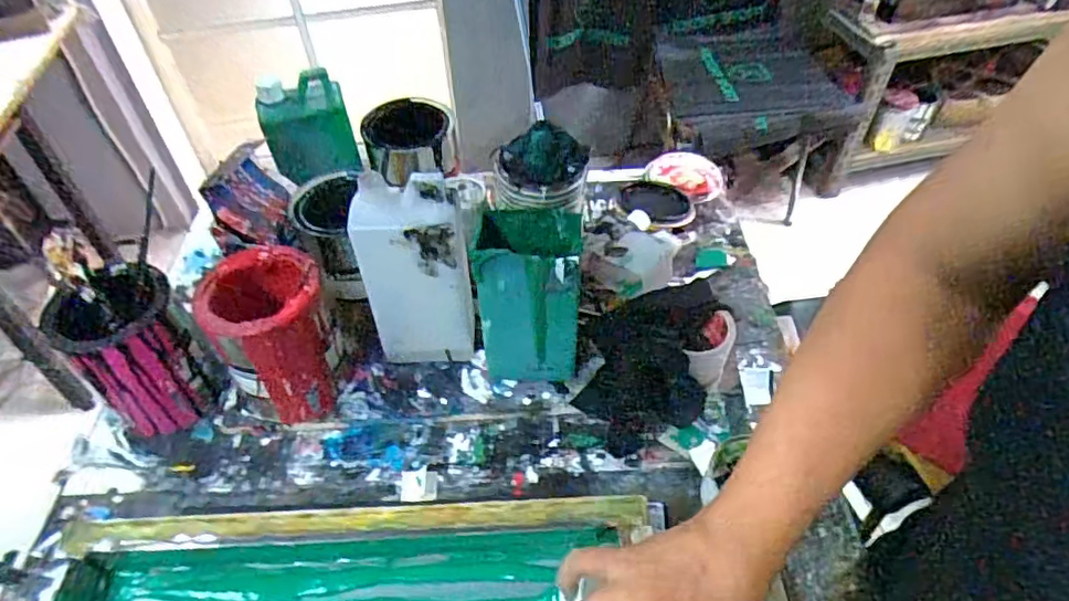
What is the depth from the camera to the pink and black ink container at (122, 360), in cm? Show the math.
Edge pixels: (91, 274), (189, 428)
Actual size across the view ≈ 18.1 cm
Size in pixels = sqrt((189 - 91)^2 + (428 - 274)^2) = 183 px
Focal length ≈ 640 px
Depth = focal length * actual size / size in pixels = 640 * 18.1 / 183 = 63.3 cm
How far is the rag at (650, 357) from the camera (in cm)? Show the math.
Edge pixels: (636, 297), (635, 453)
Actual size across the view ≈ 17.1 cm
Size in pixels = sqrt((636 - 635)^2 + (453 - 297)^2) = 156 px
Depth = focal length * actual size / size in pixels = 640 * 17.1 / 156 = 70.2 cm
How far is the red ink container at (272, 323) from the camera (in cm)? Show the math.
Edge pixels: (283, 246), (283, 423)
Actual size across the view ≈ 17.7 cm
Size in pixels = 423 - 246 = 177 px
Depth = focal length * actual size / size in pixels = 640 * 17.7 / 177 = 64.0 cm
